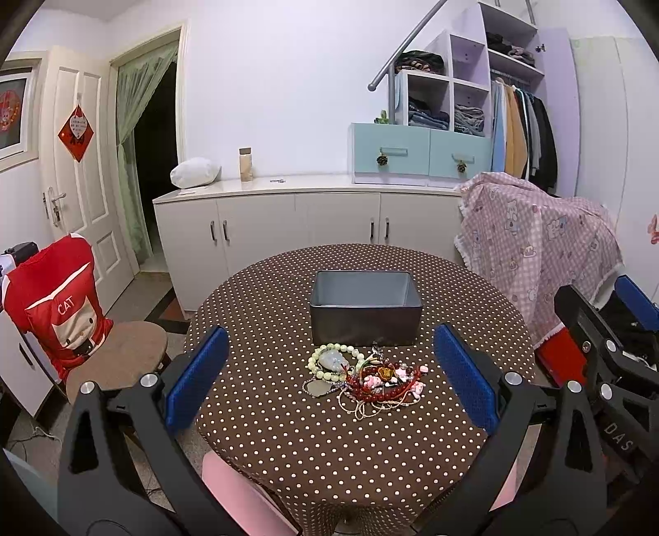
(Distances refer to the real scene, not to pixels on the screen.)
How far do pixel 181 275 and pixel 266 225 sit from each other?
59.9 cm

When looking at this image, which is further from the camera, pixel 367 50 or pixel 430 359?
pixel 367 50

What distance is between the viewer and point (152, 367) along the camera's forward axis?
1.797ft

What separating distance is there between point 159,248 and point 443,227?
8.388 ft

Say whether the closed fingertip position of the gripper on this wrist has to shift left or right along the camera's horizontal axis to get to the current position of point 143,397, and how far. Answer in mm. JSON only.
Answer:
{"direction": "left", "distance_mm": 57}

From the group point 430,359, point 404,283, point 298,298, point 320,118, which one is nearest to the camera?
point 430,359

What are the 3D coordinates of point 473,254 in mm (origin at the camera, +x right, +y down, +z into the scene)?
(679, -1, 1088)

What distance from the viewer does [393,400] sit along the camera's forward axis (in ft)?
0.790

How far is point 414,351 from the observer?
1.011 feet

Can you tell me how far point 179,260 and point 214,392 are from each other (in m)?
1.174

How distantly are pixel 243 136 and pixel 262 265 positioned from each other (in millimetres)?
1200

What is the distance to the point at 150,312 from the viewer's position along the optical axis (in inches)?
55.46

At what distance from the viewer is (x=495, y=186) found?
925mm

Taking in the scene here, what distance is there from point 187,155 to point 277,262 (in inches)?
54.57

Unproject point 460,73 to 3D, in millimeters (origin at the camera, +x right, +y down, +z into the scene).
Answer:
(753, -1056, 1062)

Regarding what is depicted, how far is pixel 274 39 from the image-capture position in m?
1.116

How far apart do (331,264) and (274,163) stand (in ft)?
3.760

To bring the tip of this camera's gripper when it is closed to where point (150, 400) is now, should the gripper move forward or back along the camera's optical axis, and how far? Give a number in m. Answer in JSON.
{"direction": "back", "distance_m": 0.078}

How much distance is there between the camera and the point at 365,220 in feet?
3.656

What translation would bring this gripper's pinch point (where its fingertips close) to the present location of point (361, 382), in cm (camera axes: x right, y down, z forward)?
(3.3, 10.4, 12.1)

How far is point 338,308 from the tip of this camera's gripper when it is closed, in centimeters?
17.0

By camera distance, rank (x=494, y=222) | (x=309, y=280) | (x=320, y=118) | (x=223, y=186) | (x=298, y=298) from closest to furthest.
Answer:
(x=298, y=298), (x=309, y=280), (x=494, y=222), (x=223, y=186), (x=320, y=118)

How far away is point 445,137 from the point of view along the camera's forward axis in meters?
1.040

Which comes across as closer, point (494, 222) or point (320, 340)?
point (320, 340)

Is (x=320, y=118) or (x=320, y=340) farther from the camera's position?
(x=320, y=118)

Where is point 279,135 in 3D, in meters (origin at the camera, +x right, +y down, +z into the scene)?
(-0.307, -0.718, 1.390)

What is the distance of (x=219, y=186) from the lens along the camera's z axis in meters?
1.253
